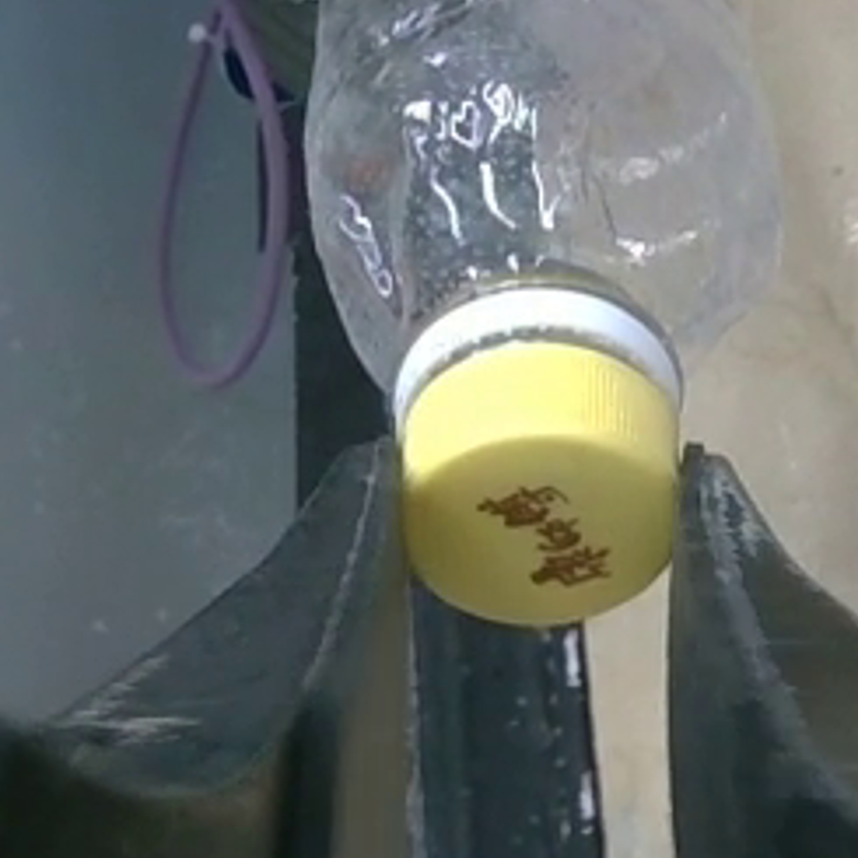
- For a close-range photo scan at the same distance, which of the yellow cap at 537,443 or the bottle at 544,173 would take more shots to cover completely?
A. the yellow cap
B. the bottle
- B
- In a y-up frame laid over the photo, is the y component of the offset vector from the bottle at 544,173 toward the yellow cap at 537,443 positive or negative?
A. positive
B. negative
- B
